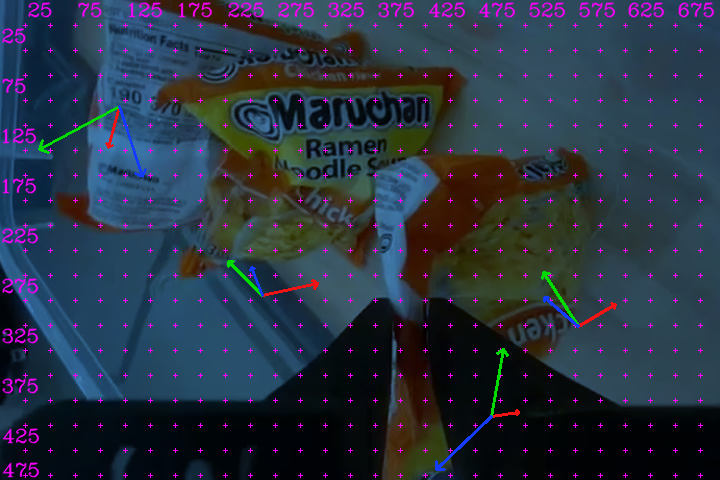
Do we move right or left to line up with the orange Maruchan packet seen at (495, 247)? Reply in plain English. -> Right, that's it.
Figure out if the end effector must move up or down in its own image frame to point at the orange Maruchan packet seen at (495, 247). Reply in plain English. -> Up, toward the orange Maruchan packet seen at (495, 247).
